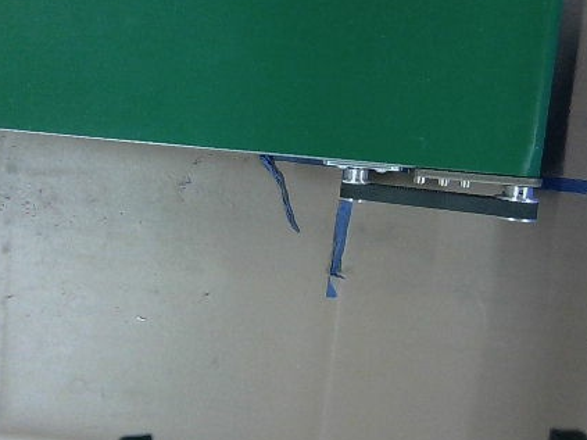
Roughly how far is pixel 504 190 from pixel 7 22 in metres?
0.32

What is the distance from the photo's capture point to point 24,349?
0.49 metres

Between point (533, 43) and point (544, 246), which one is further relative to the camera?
point (544, 246)

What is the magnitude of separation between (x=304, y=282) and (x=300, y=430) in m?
0.12

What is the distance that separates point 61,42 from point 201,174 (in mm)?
131

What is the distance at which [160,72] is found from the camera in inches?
15.47

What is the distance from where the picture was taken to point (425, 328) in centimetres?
48.3

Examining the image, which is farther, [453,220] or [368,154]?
[453,220]

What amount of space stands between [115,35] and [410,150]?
19.2 cm

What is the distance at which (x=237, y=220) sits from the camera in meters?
0.47

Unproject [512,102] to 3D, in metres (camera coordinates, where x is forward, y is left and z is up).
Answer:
(0.391, -0.133, 0.072)

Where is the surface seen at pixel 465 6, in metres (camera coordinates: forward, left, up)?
(0.384, -0.103, 0.128)

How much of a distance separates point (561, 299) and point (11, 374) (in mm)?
418

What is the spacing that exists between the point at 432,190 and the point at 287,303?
14.5 centimetres

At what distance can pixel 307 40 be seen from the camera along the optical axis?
0.39 metres

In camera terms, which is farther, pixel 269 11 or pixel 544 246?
pixel 544 246

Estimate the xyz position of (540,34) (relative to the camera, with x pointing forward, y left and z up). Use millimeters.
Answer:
(385, -148, 112)

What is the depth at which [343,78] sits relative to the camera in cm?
39.1

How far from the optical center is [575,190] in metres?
0.47

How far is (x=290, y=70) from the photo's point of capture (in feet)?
1.28

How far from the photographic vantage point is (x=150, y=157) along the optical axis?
0.47 meters
